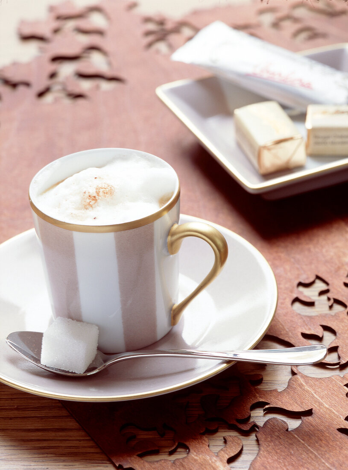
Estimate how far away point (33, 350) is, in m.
0.530
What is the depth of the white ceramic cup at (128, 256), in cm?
53.9
